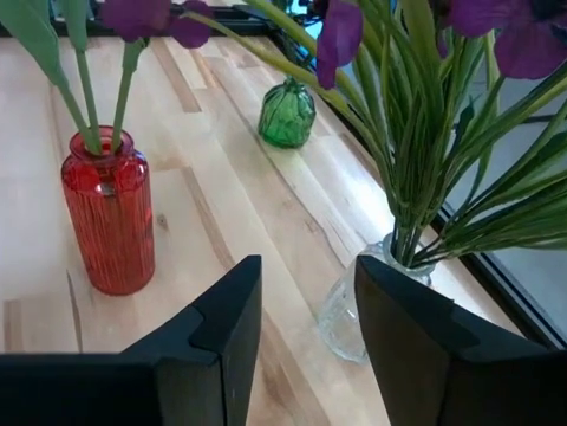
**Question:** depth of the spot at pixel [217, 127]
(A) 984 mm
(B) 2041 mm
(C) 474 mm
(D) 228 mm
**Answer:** C

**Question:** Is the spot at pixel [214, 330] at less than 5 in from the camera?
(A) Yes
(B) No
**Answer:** A

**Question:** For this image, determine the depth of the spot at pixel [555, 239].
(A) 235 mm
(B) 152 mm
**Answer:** B

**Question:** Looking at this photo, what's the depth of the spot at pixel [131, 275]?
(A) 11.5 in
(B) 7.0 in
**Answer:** A

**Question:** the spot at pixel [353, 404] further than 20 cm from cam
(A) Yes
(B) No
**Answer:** A

